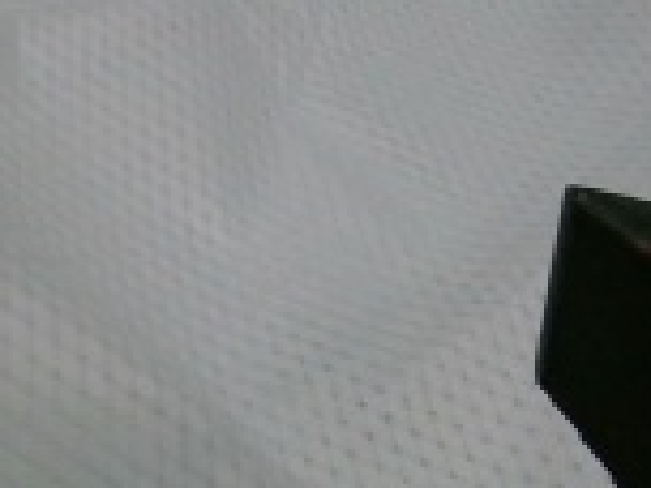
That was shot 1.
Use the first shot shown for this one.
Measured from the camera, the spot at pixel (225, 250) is 27 cm away.
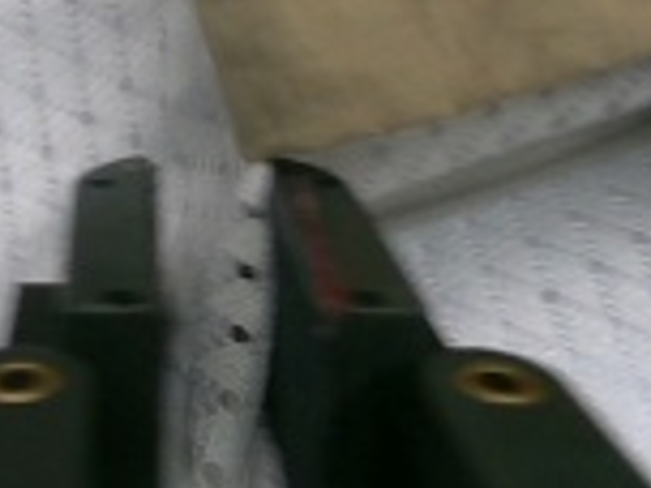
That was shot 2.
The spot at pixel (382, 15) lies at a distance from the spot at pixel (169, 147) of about 4 cm.
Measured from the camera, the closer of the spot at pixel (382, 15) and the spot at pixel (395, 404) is the spot at pixel (395, 404).
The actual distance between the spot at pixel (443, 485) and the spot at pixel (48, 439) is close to 3 cm.
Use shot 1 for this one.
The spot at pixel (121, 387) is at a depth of 22 cm.
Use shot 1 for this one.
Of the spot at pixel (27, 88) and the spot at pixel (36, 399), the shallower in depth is the spot at pixel (36, 399).
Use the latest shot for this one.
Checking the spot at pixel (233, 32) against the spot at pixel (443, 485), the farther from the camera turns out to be the spot at pixel (233, 32).
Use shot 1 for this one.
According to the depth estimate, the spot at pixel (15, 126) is 26 cm from the camera.
